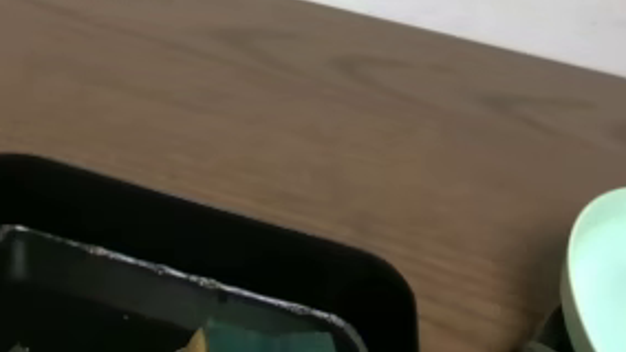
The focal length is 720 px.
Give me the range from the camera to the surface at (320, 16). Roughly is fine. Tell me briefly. 0.58 meters, roughly.
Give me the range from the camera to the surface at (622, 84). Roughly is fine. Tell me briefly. 0.63 meters, roughly.
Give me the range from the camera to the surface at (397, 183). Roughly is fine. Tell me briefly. 0.42 meters, roughly.
